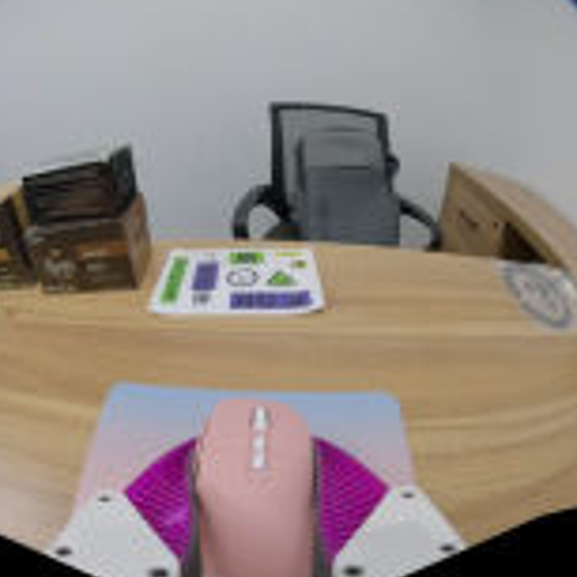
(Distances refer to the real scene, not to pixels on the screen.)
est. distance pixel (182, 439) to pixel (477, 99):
1.8 m
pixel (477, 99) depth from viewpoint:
1.2 m
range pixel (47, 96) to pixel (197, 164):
0.9 m
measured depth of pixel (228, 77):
1.2 m
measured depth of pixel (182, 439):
0.2 m
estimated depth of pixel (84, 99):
1.2 m
